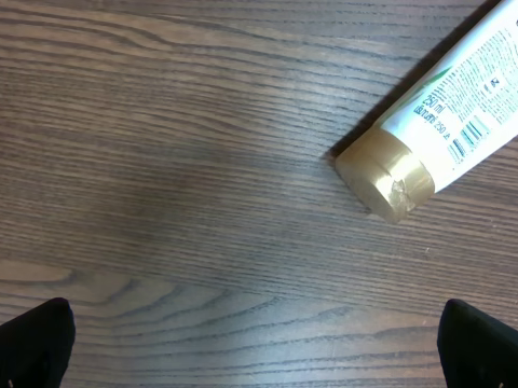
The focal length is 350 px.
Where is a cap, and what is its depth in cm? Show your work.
Position in the image: (382, 171)
Edges: (355, 141), (415, 207)
Span in pixels = sqrt((415 - 355)**2 + (207 - 141)**2) = 89 px
Actual span ~ 4.5 cm
Depth = focal length * actual span / span in pixels = 350 * 4.5 / 89 = 17.7 cm
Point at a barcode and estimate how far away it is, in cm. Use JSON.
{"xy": [476, 130], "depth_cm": 17.1}
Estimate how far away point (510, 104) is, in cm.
17.4
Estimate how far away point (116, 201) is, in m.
0.224
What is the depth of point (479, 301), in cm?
22.9
